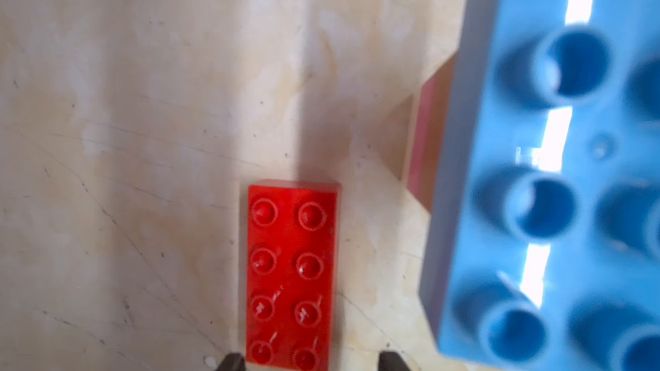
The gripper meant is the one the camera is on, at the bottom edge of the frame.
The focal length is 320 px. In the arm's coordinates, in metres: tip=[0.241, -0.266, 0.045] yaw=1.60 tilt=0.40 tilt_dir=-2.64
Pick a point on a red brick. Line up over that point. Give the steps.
Red brick: at (287, 278)
Where the gripper would land: (319, 335)
Offset right in the picture ≈ -0.011 m
Offset up in the picture ≈ 0.019 m
Picture right, in the arm's axes = (cos(yaw), sin(yaw)) = (cos(1.60), sin(1.60)) = (-0.029, 1.000)
Picture up, in the arm's axes = (-sin(yaw), cos(yaw)) = (-1.000, -0.029)
Move = offset right × picture right + offset up × picture up = -0.011 × (-0.029, 1.000) + 0.019 × (-1.000, -0.029) = (-0.019, -0.012) m
New position = tip + move = (0.241, -0.266) + (-0.019, -0.012) = (0.222, -0.278) m
Distance to move = √((-0.019)² + (-0.012)²) = 0.022 m
Lined up already (within 0.02 m)? 0.022 ≥ 0.02, so no
